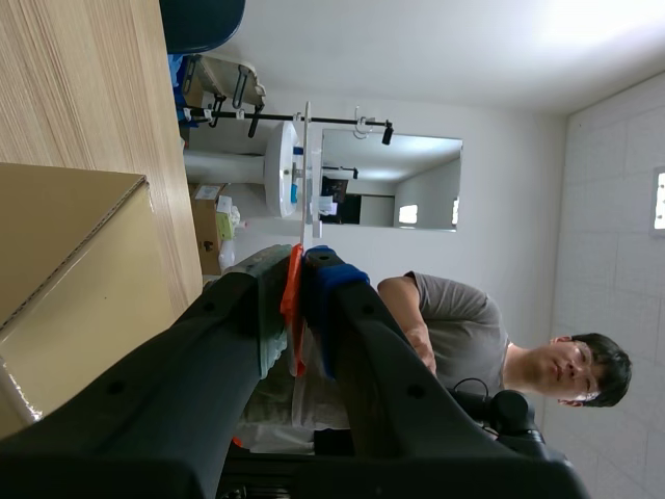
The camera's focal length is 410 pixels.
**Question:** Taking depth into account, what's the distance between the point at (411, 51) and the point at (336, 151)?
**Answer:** about 93 cm

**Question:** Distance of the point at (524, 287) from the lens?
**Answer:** about 252 cm

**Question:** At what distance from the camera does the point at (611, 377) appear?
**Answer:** about 87 cm

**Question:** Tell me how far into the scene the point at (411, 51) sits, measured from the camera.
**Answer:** about 185 cm

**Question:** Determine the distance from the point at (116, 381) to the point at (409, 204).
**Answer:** about 271 cm

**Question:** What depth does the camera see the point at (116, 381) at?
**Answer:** about 6 cm

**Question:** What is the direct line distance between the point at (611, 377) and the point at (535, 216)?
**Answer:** about 179 cm

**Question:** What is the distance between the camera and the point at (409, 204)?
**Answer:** about 271 cm

